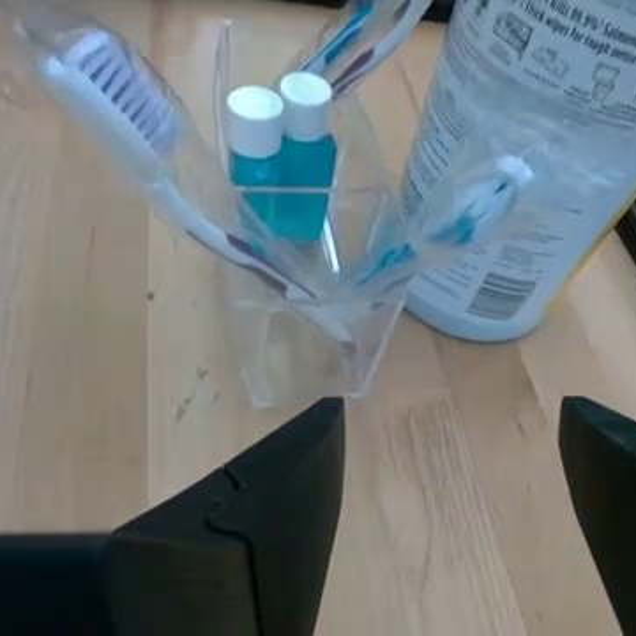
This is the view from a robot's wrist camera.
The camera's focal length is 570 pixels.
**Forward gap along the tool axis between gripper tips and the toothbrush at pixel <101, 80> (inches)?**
1.1 inches.

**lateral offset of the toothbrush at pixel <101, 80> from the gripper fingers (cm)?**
Left 7.0 centimetres.

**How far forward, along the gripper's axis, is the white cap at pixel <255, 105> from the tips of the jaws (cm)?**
14.7 centimetres.

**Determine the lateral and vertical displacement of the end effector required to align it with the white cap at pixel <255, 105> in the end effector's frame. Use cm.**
Left 6.8 centimetres, up 5.7 centimetres.

